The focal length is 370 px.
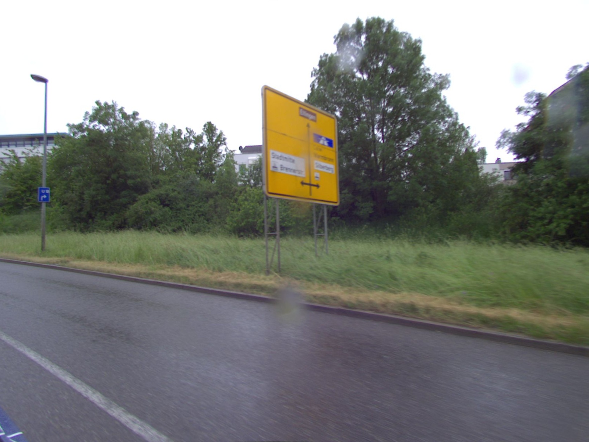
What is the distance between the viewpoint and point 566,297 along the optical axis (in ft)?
17.5

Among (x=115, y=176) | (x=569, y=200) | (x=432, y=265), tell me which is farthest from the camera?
(x=115, y=176)

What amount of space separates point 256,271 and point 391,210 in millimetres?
16992

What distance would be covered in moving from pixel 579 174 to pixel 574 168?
1.11 ft

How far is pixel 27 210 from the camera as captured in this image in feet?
109

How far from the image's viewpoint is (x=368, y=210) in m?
21.8

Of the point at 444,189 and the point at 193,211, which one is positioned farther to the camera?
the point at 193,211

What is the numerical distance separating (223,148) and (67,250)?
24.5m

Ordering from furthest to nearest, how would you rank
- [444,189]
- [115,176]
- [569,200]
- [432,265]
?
[115,176], [444,189], [569,200], [432,265]

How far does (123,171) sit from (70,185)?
854 cm

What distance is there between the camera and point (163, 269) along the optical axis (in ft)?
33.8

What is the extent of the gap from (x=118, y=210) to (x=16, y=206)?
1894 cm

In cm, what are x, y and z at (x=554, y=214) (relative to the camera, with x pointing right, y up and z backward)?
(1057, 25, -1550)

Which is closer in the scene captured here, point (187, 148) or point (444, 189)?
point (444, 189)

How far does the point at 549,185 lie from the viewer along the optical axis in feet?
61.0

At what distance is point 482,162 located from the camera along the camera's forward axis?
22.4 meters

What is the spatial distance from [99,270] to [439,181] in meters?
18.1

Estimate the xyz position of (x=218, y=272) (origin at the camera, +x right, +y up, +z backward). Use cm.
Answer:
(-195, -128, -923)

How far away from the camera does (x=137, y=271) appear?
9798mm

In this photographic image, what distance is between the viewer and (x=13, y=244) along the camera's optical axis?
19874 mm

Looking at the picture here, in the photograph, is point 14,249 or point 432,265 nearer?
point 432,265

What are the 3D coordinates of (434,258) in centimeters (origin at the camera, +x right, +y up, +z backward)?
(331, -85, -891)

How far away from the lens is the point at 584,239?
55.2 feet
